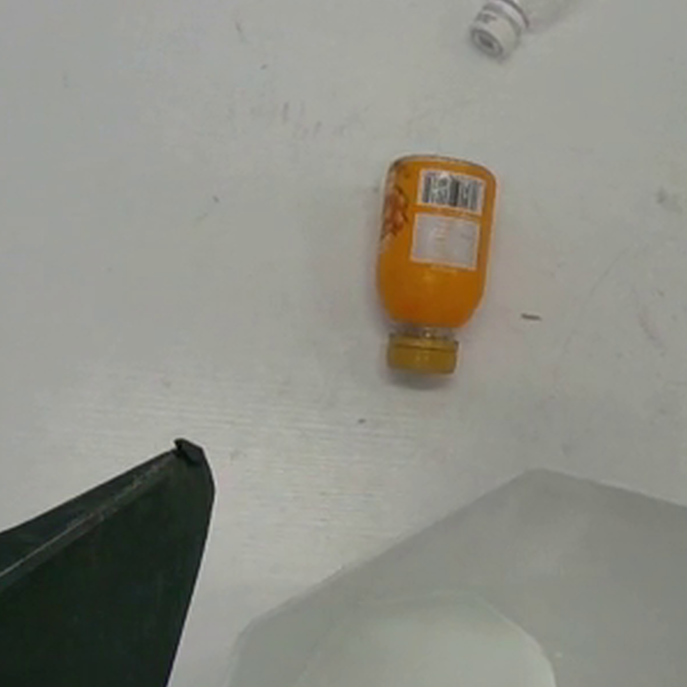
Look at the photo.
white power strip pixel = Not found.
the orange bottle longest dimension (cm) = 12
